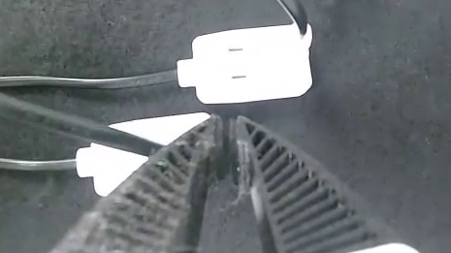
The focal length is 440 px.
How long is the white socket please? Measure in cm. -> 5.6 cm
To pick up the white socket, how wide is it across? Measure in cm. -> 3.1 cm
